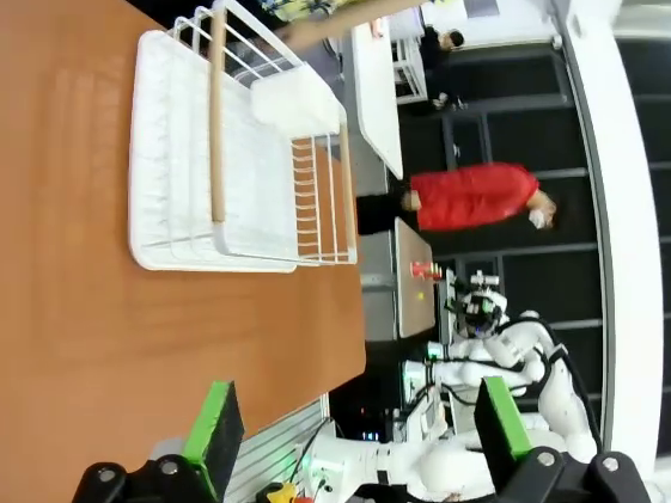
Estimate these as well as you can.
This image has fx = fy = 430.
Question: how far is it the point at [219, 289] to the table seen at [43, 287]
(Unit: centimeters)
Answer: 29.7 cm.

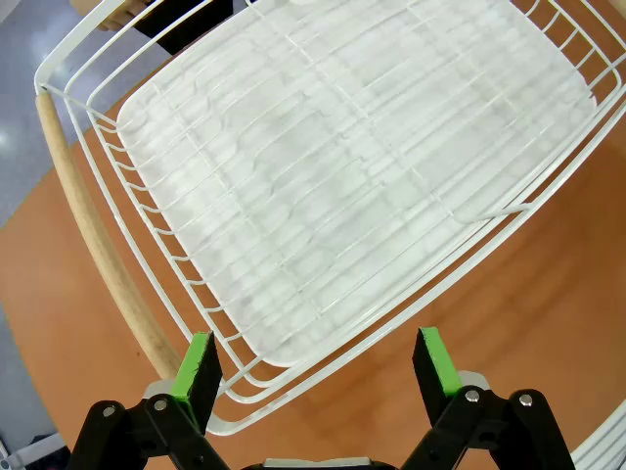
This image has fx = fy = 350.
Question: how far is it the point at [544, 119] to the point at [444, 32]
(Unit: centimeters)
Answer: 13.3 cm.

